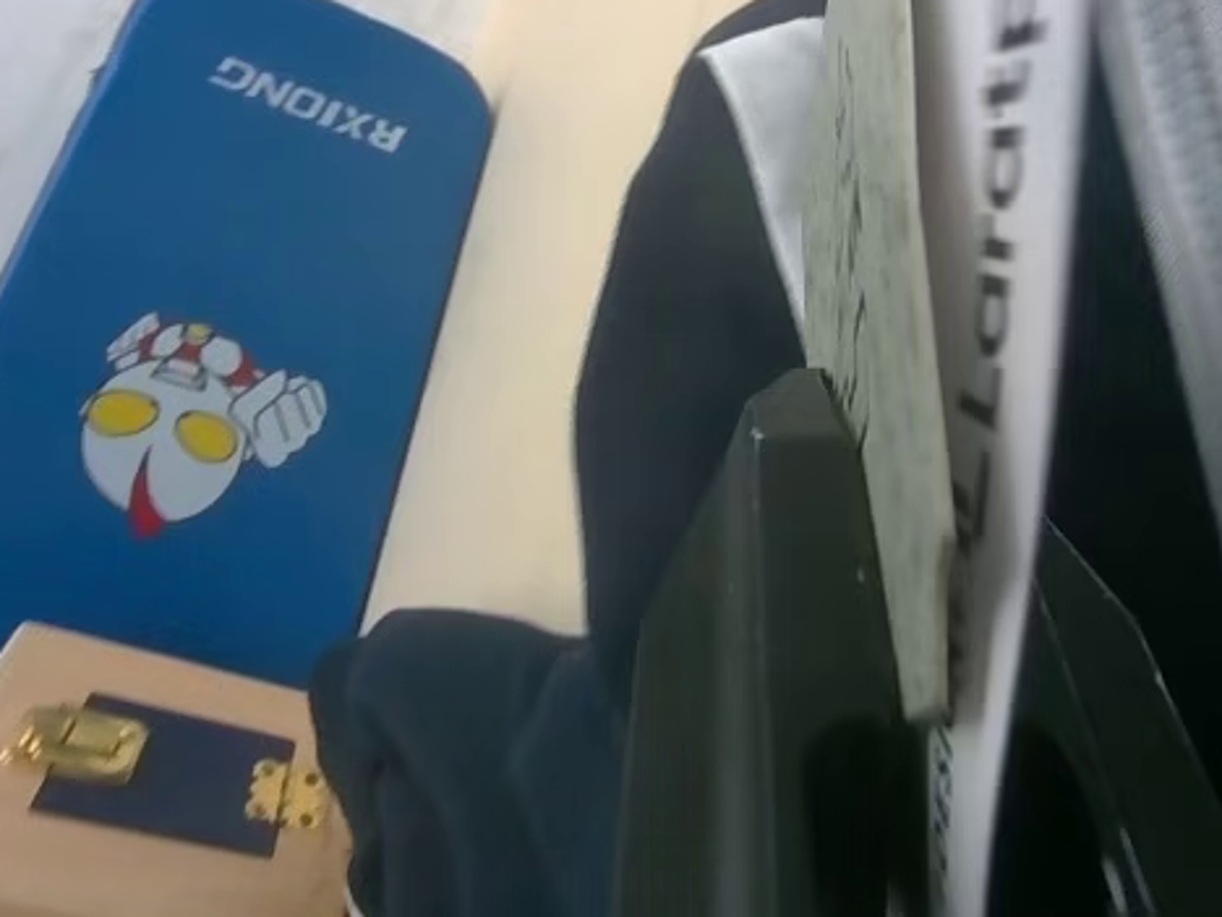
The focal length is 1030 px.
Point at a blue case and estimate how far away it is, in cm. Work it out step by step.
Location: (163, 458)
Opposite edges: (2, 282), (403, 459)
Size in pixels = sqrt((403 - 2)^2 + (459 - 282)^2) = 438 px
Actual size: about 18.5 cm
Distance from the camera = focal length * actual size / size in pixels = 1030 * 18.5 / 438 = 43.5 cm
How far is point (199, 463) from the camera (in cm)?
45.1
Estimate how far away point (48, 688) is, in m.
0.33
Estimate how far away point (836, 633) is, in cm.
6.1
